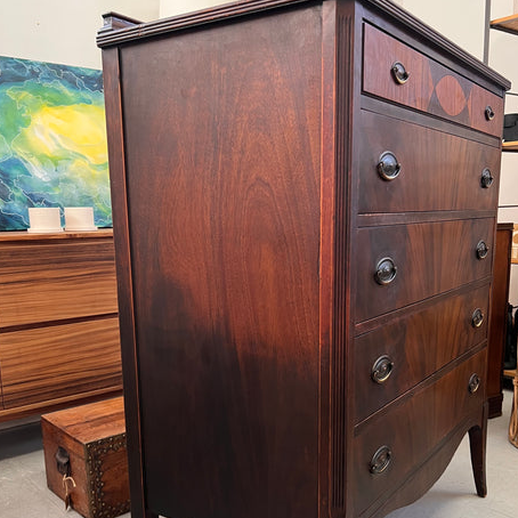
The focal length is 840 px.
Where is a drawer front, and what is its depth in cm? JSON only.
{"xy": [412, 432], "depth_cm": 175.5}
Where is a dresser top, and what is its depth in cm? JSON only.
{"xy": [285, 1], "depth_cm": 135.5}
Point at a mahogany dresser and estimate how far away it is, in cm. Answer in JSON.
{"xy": [297, 269], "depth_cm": 144.7}
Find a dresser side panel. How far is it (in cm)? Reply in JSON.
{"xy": [231, 275], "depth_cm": 152.7}
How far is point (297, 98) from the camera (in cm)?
139.1
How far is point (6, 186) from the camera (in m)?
2.650
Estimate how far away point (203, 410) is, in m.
1.620
